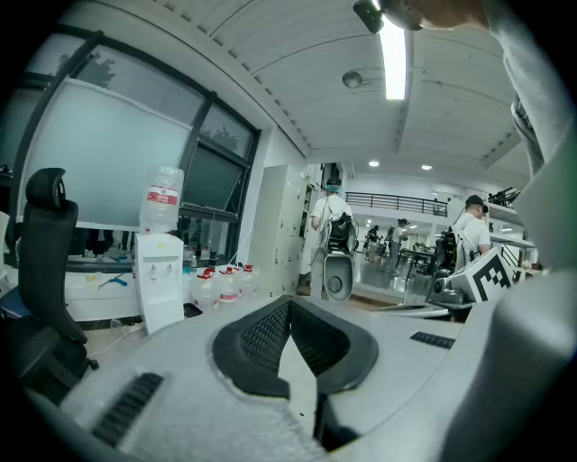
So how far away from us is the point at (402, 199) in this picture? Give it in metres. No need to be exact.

Approx. 6.3 m.

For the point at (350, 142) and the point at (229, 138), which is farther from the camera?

The point at (350, 142).

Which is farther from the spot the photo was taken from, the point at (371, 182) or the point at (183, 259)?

The point at (371, 182).

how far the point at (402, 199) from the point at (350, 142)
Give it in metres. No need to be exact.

Approx. 6.5 m.

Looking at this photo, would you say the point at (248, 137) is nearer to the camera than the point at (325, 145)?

Yes.

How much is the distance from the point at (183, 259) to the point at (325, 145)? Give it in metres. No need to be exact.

Approx. 3.3 m.

